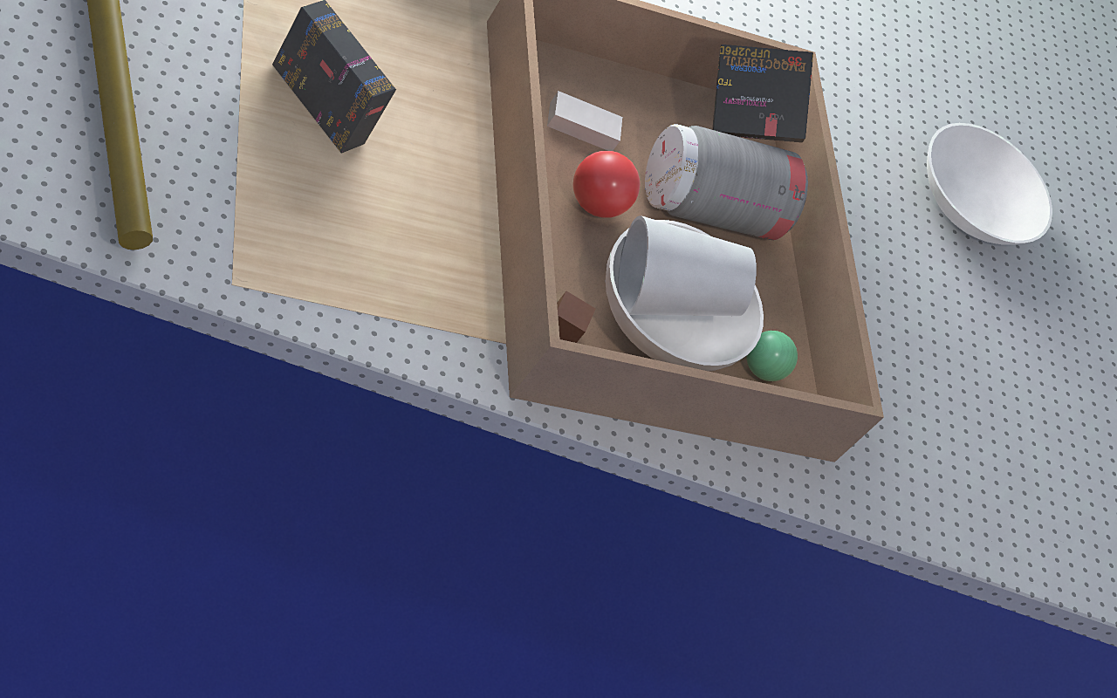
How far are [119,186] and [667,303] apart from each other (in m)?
0.43

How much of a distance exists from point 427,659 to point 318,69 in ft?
2.50

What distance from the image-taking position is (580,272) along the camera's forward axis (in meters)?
1.61

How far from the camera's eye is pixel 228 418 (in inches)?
83.52

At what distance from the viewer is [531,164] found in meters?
1.56

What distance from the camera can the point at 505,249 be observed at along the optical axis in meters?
1.58

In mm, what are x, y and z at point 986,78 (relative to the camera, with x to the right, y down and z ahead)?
(448, -283, 2026)

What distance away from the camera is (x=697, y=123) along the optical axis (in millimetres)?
1779

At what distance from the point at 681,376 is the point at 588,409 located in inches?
3.24

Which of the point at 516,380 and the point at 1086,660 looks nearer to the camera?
the point at 516,380

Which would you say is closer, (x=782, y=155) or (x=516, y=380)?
(x=516, y=380)

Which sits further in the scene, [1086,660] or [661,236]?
[1086,660]

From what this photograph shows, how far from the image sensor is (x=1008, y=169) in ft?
6.29

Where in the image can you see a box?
(333, 76)

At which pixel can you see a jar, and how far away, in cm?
[726, 181], 164.7 cm

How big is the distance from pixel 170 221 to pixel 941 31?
0.93 m

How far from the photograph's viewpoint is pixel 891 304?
1767 mm

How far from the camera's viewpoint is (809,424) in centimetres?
157.2

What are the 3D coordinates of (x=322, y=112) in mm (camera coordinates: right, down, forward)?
(-191, -192, 1566)
